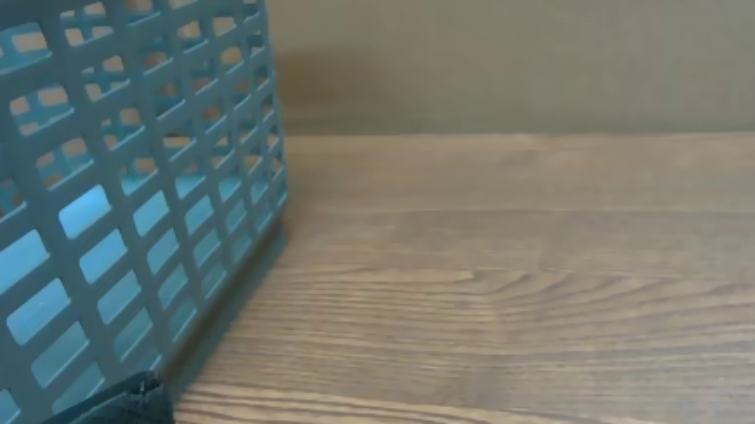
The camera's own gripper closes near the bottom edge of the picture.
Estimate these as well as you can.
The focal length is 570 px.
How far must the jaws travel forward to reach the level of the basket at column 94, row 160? 5.9 inches.
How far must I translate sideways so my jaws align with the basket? 6.0 inches left.
